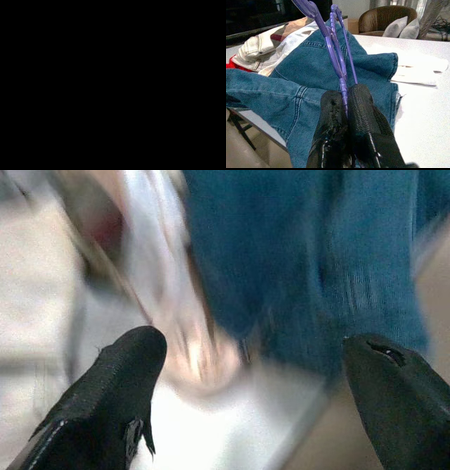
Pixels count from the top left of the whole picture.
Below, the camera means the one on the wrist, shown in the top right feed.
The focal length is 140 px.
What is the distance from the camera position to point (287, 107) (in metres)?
0.252

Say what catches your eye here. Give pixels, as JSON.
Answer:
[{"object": "purple plastic hanger", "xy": [331, 52]}]

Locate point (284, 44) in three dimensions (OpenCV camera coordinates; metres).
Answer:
(-0.145, -0.103, 0.372)

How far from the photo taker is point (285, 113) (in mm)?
253

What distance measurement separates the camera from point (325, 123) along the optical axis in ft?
0.206

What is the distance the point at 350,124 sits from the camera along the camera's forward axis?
0.216ft

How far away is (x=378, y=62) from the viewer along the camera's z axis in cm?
34.2

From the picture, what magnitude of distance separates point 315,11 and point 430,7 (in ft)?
4.133

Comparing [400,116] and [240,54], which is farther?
[240,54]

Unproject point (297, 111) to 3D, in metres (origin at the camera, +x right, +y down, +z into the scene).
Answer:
(-0.071, 0.050, 0.245)

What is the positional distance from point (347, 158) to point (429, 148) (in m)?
0.229

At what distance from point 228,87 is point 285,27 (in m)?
0.201

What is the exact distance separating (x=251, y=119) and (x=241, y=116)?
30 millimetres

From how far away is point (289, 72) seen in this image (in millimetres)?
327

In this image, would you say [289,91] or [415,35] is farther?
[415,35]

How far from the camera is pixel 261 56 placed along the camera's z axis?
1.379ft

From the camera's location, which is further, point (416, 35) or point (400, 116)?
point (416, 35)

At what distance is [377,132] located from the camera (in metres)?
0.058
